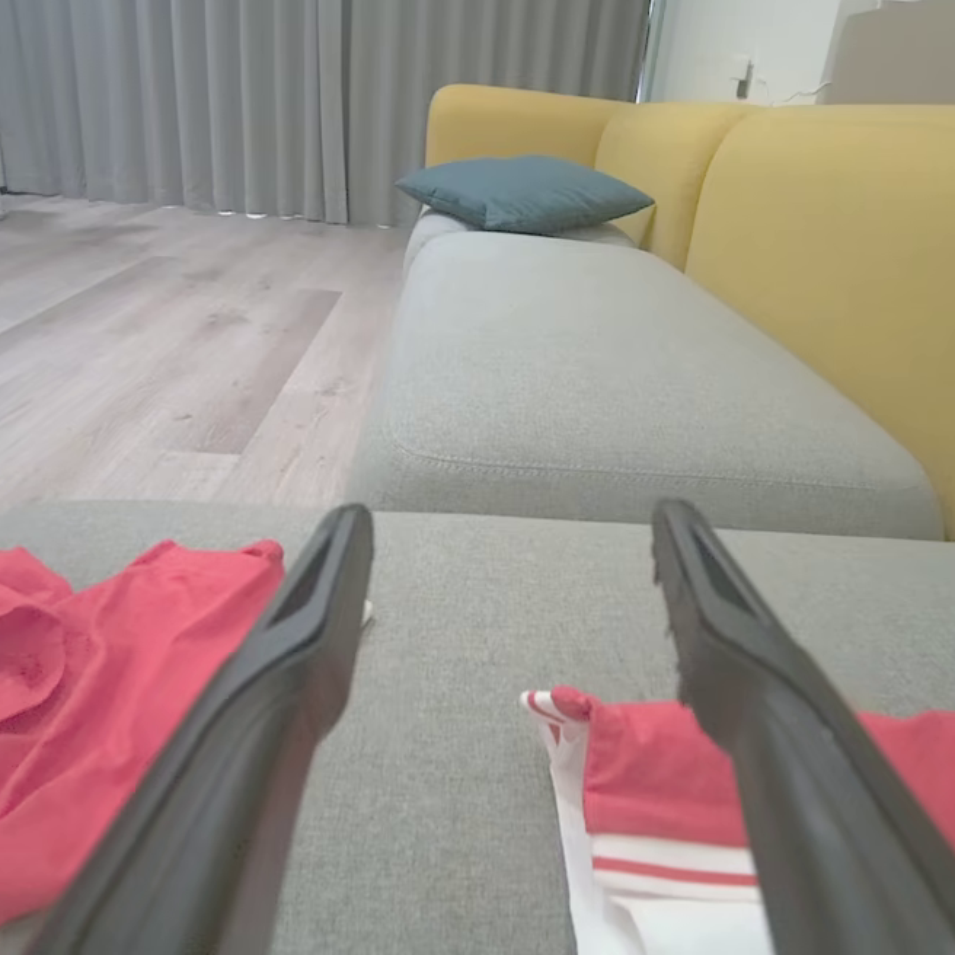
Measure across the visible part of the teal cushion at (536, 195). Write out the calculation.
Real size: about 60.3 cm
Endpoints: (408, 195), (648, 195)
Size in the image = 648 - 408 = 240 px
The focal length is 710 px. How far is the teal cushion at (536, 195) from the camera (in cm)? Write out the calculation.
Depth = focal length * real size / size in the image = 710 * 60.3 / 240 = 178.4 cm
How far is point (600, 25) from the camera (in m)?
3.292
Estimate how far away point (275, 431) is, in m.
1.377
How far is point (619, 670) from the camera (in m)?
0.325
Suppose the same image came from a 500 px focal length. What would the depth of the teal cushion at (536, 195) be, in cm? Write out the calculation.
Depth = focal length * real size / size in the image = 500 * 60.3 / 240 = 125.6 cm
